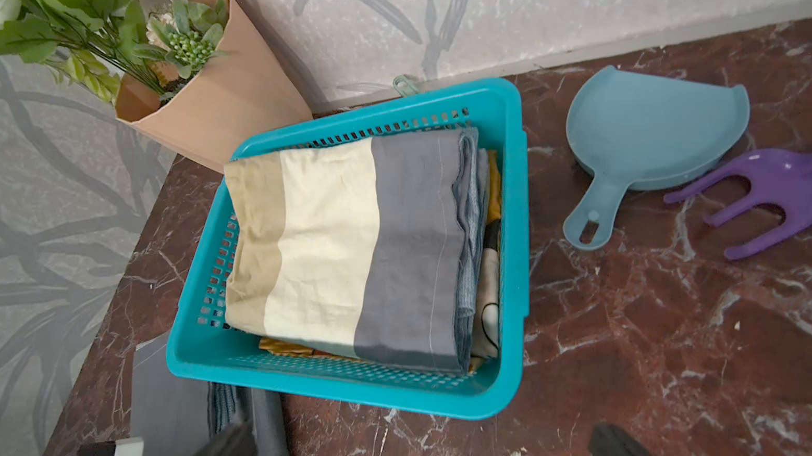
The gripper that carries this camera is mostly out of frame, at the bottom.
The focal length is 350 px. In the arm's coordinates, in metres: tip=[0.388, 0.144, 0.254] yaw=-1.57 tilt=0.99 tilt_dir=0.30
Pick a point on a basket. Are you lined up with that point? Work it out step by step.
Basket: at (343, 394)
Where the gripper would land if it went straight down: (541, 428)
Error right in the picture ≈ -0.126 m
Error up in the picture ≈ 0.021 m
Picture right, in the arm's axes = (cos(yaw), sin(yaw)) = (cos(-1.57), sin(-1.57)) = (0.001, -1.000)
Picture up, in the arm's axes = (-sin(yaw), cos(yaw)) = (1.000, 0.001)
Move = error right × picture right + error up × picture up = -0.126 × (0.001, -1.000) + 0.021 × (1.000, 0.001) = (0.021, 0.126) m
New position = tip + move = (0.388, 0.144) + (0.021, 0.126) = (0.409, 0.270) m
Distance to move = √(0.021² + 0.126²) = 0.128 m
Lined up (within 0.02 m)? 0.128 ≥ 0.02, so no
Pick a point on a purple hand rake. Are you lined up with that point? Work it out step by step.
Purple hand rake: at (775, 192)
Where the gripper would land if it went straight down: (541, 428)
Error right in the picture ≈ 0.207 m
Error up in the picture ≈ 0.162 m
Picture right, in the arm's axes = (cos(yaw), sin(yaw)) = (cos(-1.57), sin(-1.57)) = (0.001, -1.000)
Picture up, in the arm's axes = (-sin(yaw), cos(yaw)) = (1.000, 0.001)
Move = error right × picture right + error up × picture up = 0.207 × (0.001, -1.000) + 0.162 × (1.000, 0.001) = (0.162, -0.207) m
New position = tip + move = (0.388, 0.144) + (0.162, -0.207) = (0.550, -0.063) m
Distance to move = √(0.162² + (-0.207)²) = 0.263 m
Lined up (within 0.02 m)? 0.263 ≥ 0.02, so no
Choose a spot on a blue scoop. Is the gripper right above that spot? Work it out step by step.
Blue scoop: at (651, 134)
Where the gripper would land if it went straight down: (541, 428)
Error right in the picture ≈ 0.140 m
Error up in the picture ≈ 0.244 m
Picture right, in the arm's axes = (cos(yaw), sin(yaw)) = (cos(-1.57), sin(-1.57)) = (0.001, -1.000)
Picture up, in the arm's axes = (-sin(yaw), cos(yaw)) = (1.000, 0.001)
Move = error right × picture right + error up × picture up = 0.140 × (0.001, -1.000) + 0.244 × (1.000, 0.001) = (0.244, -0.140) m
New position = tip + move = (0.388, 0.144) + (0.244, -0.140) = (0.632, 0.004) m
Distance to move = √(0.244² + (-0.140)²) = 0.281 m
Lined up (within 0.02 m)? 0.281 ≥ 0.02, so no
